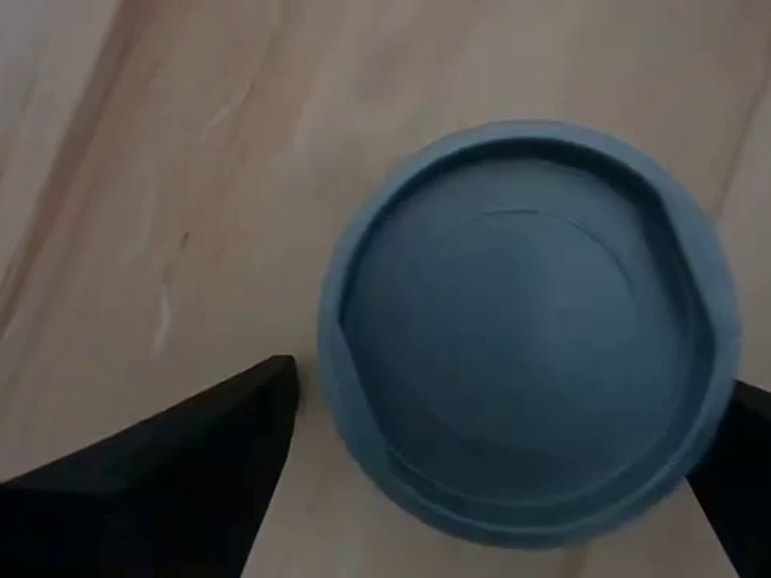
To grasp the blue-grey lid, what opening width is needed? Reply in plain English.

That'd be about 6.8 centimetres.

